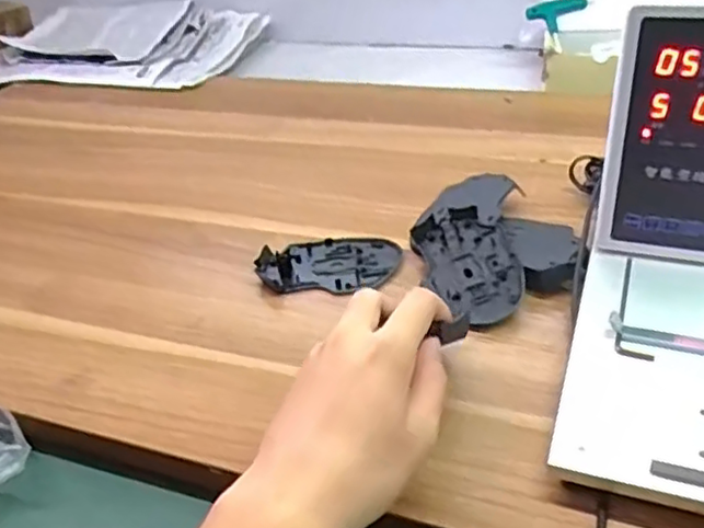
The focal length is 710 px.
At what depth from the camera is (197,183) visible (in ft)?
2.264

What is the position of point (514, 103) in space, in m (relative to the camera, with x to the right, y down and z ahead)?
(0.192, -0.191, 0.852)

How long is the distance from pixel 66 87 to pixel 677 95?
0.837 meters

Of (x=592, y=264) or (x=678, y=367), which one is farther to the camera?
(x=592, y=264)

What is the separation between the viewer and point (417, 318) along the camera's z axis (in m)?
0.364

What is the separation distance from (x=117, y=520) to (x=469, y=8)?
72.76 inches

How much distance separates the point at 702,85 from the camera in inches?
17.59

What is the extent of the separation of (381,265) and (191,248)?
0.164m

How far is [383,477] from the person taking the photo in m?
0.327

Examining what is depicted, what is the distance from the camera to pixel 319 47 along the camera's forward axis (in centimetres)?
111.0

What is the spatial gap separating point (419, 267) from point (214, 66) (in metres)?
0.602

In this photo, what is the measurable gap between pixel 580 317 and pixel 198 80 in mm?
688

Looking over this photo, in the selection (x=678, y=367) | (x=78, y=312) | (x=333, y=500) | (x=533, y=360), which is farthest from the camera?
(x=78, y=312)

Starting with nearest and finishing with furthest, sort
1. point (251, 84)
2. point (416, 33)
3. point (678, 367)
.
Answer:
point (678, 367) < point (251, 84) < point (416, 33)

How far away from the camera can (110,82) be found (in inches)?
40.15

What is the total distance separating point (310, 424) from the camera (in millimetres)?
335

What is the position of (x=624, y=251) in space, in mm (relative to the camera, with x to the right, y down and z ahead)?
(198, -9, 524)

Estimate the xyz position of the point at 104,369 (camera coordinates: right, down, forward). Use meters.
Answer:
(-0.175, 0.075, 0.496)

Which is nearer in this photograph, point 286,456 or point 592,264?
point 286,456

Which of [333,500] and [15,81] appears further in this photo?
[15,81]

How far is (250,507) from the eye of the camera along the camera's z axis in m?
0.310

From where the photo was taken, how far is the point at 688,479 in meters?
0.364

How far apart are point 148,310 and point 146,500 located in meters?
0.177
